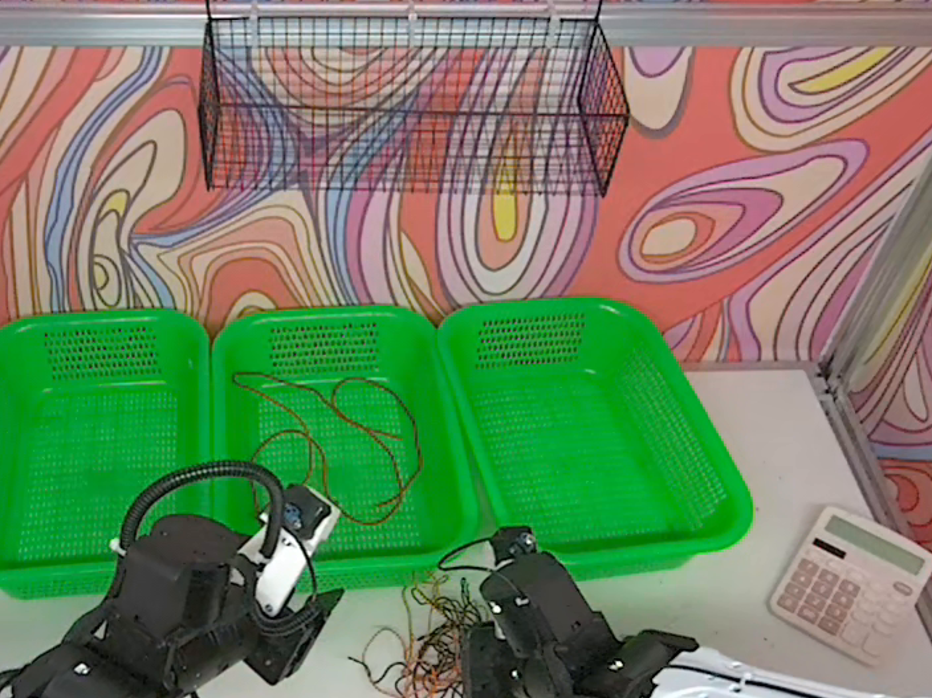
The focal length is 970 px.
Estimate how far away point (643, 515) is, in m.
1.097
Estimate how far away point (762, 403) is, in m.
1.255
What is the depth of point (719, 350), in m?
1.283
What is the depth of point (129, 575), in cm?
59.6
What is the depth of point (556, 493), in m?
1.103
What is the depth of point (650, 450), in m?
1.143
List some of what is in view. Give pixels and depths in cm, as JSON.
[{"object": "white pink calculator", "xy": [837, 587], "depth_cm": 101.8}]
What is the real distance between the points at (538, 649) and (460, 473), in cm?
32.8
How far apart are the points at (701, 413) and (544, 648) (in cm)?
48.1
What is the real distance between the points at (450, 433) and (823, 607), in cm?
42.5
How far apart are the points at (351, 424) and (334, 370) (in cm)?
8.3
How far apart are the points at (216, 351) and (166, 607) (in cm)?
59.1
